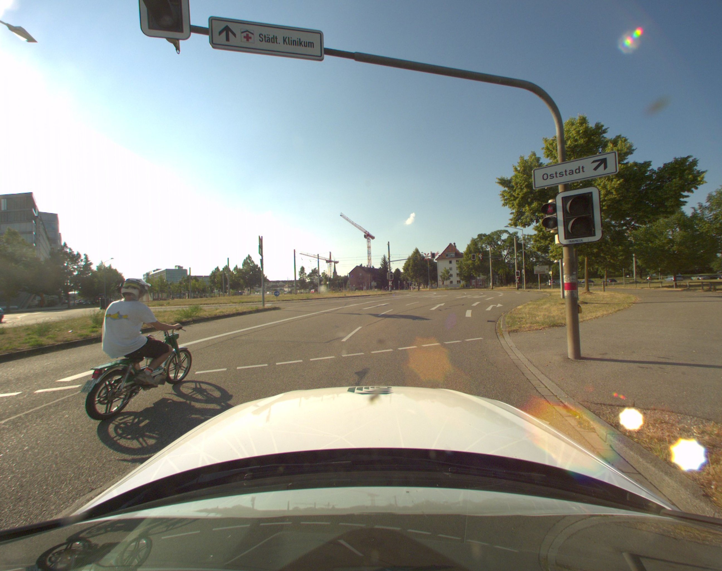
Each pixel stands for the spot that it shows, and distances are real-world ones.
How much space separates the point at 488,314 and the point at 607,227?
16573 mm

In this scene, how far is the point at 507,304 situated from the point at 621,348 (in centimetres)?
1244

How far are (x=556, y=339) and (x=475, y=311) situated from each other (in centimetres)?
735

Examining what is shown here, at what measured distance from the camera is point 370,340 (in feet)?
24.8

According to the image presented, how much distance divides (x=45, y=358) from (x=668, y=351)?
43.2 ft

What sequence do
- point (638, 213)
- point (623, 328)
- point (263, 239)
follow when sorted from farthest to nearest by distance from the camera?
point (263, 239), point (638, 213), point (623, 328)

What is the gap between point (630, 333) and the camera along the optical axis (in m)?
6.90

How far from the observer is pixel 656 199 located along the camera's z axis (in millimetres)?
11275

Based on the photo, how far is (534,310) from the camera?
1284 centimetres

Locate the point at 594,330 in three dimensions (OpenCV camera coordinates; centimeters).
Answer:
(633, 128, 748)

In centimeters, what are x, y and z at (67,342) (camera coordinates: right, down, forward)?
(-828, 160, 750)

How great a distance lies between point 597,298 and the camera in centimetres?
1743

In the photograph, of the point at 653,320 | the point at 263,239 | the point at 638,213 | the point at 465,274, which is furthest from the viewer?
the point at 465,274

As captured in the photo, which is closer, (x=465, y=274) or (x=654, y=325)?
(x=654, y=325)

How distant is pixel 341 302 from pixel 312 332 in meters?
15.5

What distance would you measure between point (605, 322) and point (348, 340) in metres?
8.20

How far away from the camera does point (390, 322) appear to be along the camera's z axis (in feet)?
35.8

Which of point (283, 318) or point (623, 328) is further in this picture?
point (283, 318)

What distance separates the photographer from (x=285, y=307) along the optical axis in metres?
21.3

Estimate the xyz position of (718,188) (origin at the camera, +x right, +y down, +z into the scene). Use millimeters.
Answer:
(24632, -6531, 18858)

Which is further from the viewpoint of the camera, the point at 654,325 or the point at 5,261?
the point at 5,261

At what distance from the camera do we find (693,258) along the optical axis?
2530cm

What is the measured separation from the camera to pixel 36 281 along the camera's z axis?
44.6m
